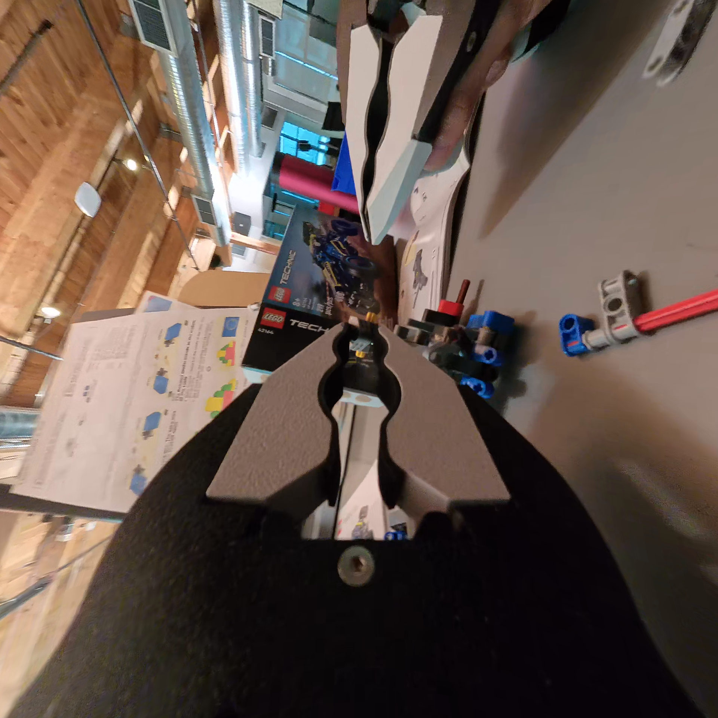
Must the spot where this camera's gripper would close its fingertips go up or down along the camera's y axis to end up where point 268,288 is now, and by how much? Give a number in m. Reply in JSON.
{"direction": "up", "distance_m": 0.055}

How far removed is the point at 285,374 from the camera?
10.0 cm

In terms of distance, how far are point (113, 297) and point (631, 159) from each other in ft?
16.828

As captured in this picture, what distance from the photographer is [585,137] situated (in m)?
0.136

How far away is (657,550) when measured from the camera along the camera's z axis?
8.0 cm

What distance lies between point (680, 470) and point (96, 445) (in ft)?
1.917

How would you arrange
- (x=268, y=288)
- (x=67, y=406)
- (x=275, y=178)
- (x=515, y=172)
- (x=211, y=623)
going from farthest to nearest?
(x=275, y=178)
(x=67, y=406)
(x=268, y=288)
(x=515, y=172)
(x=211, y=623)

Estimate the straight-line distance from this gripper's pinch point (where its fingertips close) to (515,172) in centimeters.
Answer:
13.9

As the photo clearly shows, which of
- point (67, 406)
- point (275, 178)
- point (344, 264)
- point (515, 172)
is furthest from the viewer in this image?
point (275, 178)

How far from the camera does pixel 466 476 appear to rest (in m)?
0.069

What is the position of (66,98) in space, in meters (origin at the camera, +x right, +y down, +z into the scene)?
(-2.866, -2.558, 2.954)

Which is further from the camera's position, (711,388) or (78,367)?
(78,367)

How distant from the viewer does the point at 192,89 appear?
11.564 ft

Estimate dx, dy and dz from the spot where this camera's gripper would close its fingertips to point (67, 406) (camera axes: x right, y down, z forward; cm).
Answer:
(-46.1, 9.0, 32.4)

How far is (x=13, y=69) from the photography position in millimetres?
2331

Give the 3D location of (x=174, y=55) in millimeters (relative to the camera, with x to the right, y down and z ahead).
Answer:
(-1855, -3053, 3034)

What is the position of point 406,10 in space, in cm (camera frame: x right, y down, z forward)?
(2.4, -17.5, 15.1)

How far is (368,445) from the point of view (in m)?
0.336

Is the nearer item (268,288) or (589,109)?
(589,109)

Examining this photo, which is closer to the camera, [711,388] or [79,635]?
[79,635]

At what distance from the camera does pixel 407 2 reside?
14.3 cm

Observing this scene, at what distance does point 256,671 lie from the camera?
0.130 feet

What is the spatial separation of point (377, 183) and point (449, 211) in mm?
95

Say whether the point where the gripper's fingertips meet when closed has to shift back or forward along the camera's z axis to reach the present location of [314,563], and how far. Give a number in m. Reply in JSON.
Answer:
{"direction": "back", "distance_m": 0.102}

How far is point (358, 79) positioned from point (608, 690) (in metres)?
0.228

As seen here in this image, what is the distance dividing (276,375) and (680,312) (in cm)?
11.9

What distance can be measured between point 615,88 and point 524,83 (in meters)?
0.093
